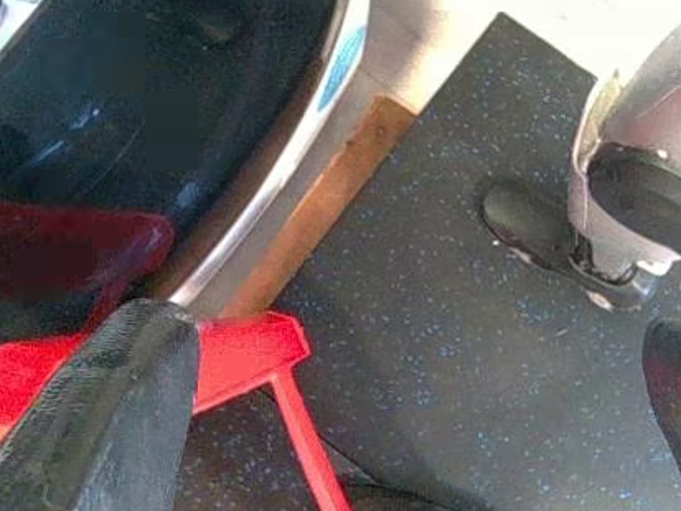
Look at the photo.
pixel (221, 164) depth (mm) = 624
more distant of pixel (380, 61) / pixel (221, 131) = pixel (380, 61)
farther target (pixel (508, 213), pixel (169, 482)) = pixel (508, 213)
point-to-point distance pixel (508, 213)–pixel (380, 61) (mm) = 337
